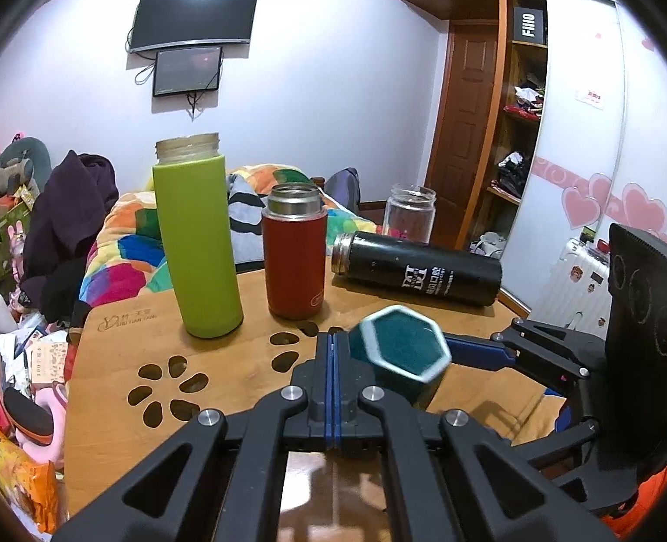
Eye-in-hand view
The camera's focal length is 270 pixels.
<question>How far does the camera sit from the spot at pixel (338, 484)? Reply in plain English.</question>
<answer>12.8 cm from the camera.</answer>
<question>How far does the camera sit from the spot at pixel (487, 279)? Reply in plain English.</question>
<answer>27.5 cm from the camera.</answer>
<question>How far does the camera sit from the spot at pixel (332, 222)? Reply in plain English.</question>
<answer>69.7 cm from the camera.</answer>
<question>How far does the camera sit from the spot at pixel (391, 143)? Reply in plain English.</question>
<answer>209.5 cm from the camera.</answer>
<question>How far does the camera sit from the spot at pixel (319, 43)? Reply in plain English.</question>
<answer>132.7 cm from the camera.</answer>
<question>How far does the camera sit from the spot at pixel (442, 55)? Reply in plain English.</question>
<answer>173.7 cm from the camera.</answer>
